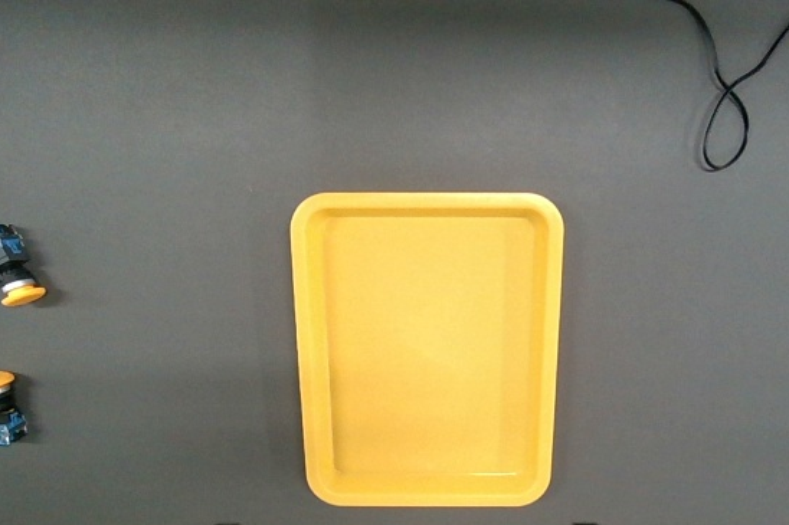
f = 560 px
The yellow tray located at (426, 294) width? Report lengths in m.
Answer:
0.263 meters
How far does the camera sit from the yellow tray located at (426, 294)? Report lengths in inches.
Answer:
22.9 inches
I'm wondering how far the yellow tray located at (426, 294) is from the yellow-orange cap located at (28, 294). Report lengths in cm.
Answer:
40.9 centimeters
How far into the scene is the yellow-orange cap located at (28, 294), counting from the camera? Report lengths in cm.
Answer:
56.6 centimeters
